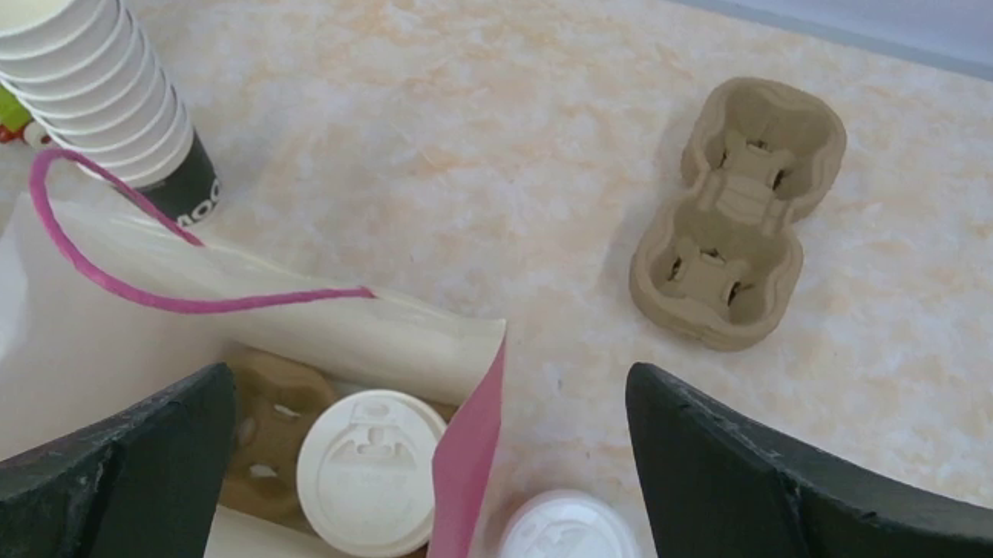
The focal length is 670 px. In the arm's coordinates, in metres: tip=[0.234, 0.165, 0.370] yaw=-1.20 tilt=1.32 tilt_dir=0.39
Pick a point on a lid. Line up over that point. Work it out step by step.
Lid: at (570, 555)
Spot straight below the gripper: (449, 454)
Error right in the image: about 0.068 m
Error up in the image: about -0.019 m
Image right, in the arm's axes = (cos(yaw), sin(yaw)) = (cos(-1.20), sin(-1.20)) = (0.362, -0.932)
Image up, in the arm's axes = (-sin(yaw), cos(yaw)) = (0.932, 0.362)
Move = error right * image right + error up * image up = 0.068 * (0.362, -0.932) + (-0.019) * (0.932, 0.362) = (0.007, -0.070) m
New position = tip + move = (0.234, 0.165) + (0.007, -0.070) = (0.241, 0.095) m
Distance to move = sqrt(0.007^2 + (-0.070)^2) = 0.070 m
Already lined up (within 0.02 m)? 0.070 >= 0.02, so no
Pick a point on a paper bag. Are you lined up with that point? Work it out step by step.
Paper bag: at (52, 354)
Spot straight below the gripper: (449, 454)
Error right in the image: about -0.184 m
Error up in the image: about 0.056 m
Image right, in the arm's axes = (cos(yaw), sin(yaw)) = (cos(-1.20), sin(-1.20)) = (0.362, -0.932)
Image up, in the arm's axes = (-sin(yaw), cos(yaw)) = (0.932, 0.362)
Move = error right * image right + error up * image up = -0.184 * (0.362, -0.932) + 0.056 * (0.932, 0.362) = (-0.014, 0.192) m
New position = tip + move = (0.234, 0.165) + (-0.014, 0.192) = (0.220, 0.357) m
Distance to move = sqrt((-0.014)^2 + 0.192^2) = 0.193 m
Lined up (within 0.02 m)? 0.193 >= 0.02, so no
